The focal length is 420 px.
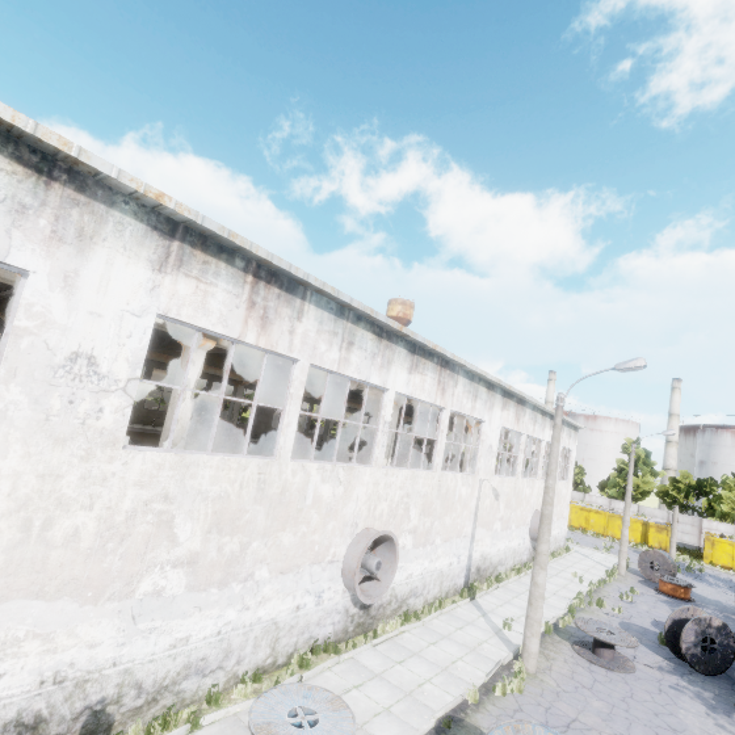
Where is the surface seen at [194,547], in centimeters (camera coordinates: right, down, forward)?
(-369, 388, 897)

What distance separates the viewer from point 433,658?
1285 cm

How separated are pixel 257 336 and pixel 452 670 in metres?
11.3

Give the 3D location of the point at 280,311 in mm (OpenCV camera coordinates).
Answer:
(-2150, -1359, 10449)

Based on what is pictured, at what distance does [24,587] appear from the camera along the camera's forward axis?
676 cm

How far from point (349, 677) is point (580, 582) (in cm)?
1890

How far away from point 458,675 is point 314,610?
15.4 feet

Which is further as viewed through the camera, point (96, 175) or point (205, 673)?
point (205, 673)

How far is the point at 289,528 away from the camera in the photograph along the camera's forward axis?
1098 cm

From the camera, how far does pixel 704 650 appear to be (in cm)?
1533

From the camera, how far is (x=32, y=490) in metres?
6.80

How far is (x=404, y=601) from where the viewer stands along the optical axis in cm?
1545

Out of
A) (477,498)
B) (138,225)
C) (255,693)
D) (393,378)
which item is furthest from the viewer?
(477,498)

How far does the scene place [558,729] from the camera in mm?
10414

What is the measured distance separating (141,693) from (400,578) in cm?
907

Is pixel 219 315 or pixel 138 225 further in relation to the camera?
pixel 219 315

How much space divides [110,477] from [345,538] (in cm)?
722

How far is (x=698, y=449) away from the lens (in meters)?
72.3

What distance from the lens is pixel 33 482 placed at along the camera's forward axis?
22.3 feet

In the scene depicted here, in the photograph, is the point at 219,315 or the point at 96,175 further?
the point at 219,315

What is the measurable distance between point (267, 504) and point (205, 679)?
3883 mm

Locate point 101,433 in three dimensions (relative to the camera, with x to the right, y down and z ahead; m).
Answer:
(-4.73, 1.19, 7.53)

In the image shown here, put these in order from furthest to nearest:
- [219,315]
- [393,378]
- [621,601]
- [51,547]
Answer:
[621,601]
[393,378]
[219,315]
[51,547]
